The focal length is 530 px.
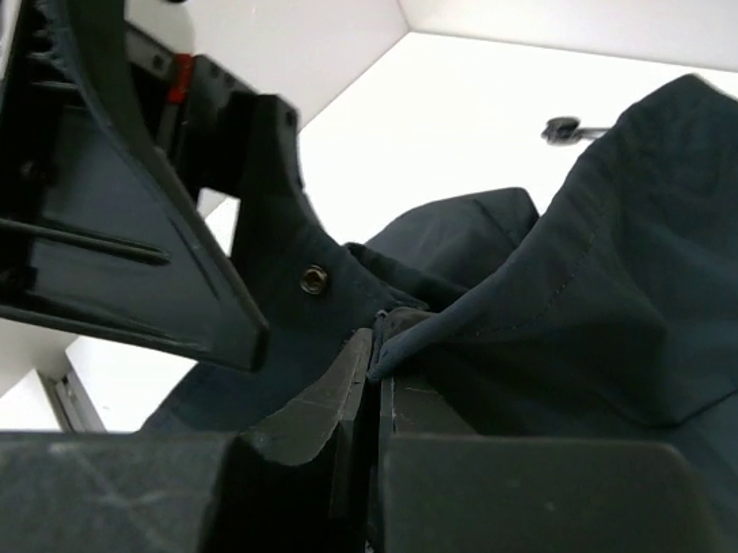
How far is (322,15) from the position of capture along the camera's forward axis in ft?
2.50

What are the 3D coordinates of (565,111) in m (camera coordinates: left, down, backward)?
(-0.224, -0.188, -0.592)

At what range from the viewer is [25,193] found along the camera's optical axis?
0.15 metres

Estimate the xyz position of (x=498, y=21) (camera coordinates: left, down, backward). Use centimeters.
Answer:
(-17.6, -34.7, -70.9)

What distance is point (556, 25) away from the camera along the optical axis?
0.64m

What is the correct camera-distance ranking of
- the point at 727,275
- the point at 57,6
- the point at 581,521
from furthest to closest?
1. the point at 727,275
2. the point at 57,6
3. the point at 581,521

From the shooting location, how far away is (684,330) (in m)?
0.26

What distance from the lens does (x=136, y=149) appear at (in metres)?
0.14

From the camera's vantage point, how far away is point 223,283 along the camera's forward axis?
13.9 centimetres

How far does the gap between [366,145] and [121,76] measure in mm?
574

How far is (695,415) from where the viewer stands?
259mm

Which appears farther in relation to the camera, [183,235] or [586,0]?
[586,0]

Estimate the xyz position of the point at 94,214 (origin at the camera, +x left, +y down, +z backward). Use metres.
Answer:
(0.076, -0.017, -0.152)

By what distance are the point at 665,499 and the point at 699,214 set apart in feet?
0.92

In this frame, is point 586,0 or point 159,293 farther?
point 586,0

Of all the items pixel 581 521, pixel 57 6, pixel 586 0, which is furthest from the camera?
pixel 586 0

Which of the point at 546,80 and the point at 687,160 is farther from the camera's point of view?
the point at 546,80

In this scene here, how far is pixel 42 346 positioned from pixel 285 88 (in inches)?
18.52

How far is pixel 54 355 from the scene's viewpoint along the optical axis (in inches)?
28.01

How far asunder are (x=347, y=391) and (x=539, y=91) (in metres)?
0.62

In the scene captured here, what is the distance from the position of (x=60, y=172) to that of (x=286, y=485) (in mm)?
144

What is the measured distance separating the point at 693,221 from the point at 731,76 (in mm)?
374

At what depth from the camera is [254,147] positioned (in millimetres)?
229
